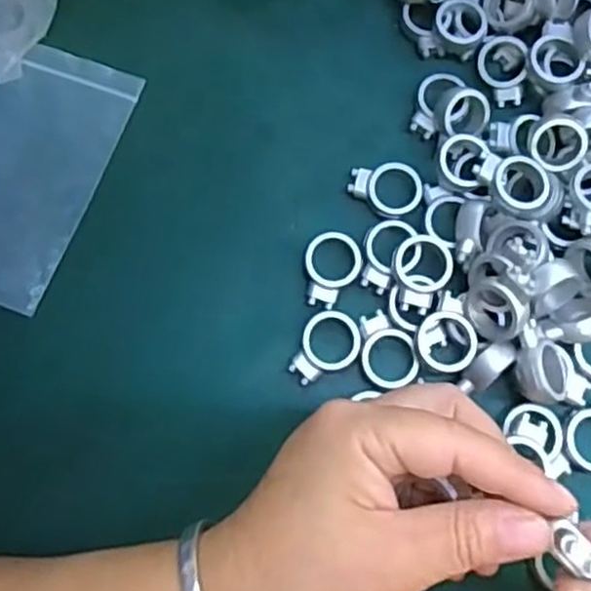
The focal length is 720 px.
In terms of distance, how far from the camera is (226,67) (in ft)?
1.151

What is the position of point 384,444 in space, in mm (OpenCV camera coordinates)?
(29, 46, 242)

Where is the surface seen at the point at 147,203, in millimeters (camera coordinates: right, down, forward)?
(-69, -45, 337)

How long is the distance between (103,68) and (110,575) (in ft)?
0.739

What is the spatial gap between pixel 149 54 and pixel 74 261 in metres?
0.109

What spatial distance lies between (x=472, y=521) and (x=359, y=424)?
0.046 m

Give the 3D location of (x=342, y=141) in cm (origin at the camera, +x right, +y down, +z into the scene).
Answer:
(2.4, -7.7, 34.5)

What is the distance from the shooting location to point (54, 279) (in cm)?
33.2

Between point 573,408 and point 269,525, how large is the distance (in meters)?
0.153

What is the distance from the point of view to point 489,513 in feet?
0.800

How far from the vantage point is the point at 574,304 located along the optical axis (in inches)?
12.53

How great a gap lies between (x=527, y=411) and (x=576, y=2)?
7.62 inches

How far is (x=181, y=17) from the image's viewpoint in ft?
1.147

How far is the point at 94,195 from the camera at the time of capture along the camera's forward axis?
0.339 m

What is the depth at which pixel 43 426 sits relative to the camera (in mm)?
333

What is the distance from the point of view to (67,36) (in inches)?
13.60

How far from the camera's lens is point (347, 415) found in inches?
9.82
